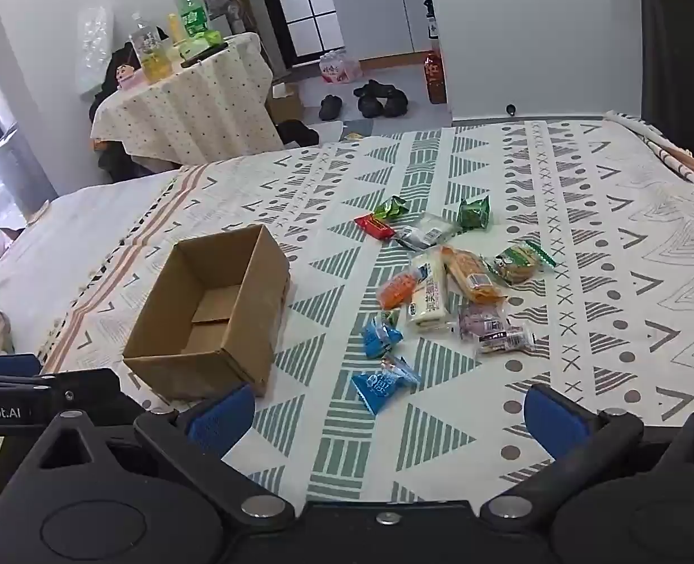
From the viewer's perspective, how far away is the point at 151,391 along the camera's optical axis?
51.0 centimetres

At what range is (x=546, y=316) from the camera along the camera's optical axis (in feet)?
1.39

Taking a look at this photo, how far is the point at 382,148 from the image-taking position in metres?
0.82

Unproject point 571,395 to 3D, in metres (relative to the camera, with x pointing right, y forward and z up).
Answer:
(0.211, 0.348, -0.109)

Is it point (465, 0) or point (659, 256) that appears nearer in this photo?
point (659, 256)

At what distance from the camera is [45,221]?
120.1cm

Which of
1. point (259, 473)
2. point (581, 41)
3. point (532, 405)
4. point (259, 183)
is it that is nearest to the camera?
point (532, 405)

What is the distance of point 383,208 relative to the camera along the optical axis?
0.64 metres

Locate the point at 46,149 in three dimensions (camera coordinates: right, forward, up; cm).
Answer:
(-143.1, 153.2, 61.1)

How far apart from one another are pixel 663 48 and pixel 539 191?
1.358ft

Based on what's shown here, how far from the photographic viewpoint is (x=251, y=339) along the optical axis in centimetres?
44.5

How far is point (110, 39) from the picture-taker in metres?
1.55

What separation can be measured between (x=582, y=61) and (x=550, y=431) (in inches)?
70.54

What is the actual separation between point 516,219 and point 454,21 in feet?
4.34

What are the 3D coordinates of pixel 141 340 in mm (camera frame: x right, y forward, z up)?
(-253, 469, -70)

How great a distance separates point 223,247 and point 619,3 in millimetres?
1668

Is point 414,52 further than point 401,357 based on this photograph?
Yes

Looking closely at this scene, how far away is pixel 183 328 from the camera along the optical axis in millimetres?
549

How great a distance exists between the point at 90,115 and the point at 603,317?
2.04 meters

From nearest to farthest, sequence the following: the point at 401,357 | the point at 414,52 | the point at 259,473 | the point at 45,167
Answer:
the point at 259,473, the point at 401,357, the point at 45,167, the point at 414,52

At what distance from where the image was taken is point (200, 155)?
3.681 ft

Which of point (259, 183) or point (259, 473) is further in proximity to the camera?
point (259, 183)

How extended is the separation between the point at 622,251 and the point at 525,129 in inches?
14.88
